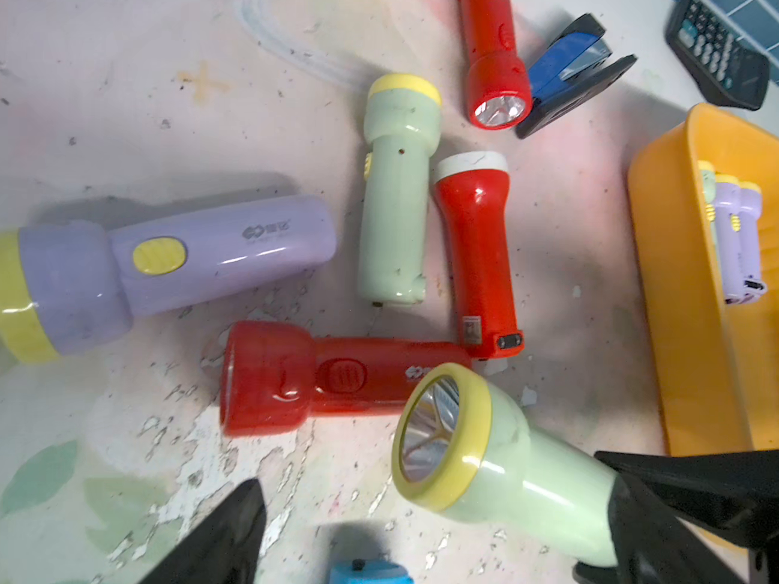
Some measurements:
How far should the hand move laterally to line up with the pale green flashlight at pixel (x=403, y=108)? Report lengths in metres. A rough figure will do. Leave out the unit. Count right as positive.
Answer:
-0.02
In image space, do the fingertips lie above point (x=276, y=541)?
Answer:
yes
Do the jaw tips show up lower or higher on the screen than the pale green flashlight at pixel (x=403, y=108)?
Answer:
lower
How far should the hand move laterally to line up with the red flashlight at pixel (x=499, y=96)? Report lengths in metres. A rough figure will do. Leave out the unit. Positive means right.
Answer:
0.04
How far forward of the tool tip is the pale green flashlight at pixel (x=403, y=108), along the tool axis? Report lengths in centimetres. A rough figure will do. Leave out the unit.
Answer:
17
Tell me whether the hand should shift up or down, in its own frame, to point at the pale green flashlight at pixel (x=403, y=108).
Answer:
up
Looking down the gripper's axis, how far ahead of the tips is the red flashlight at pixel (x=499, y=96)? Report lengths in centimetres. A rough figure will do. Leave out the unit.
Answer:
23
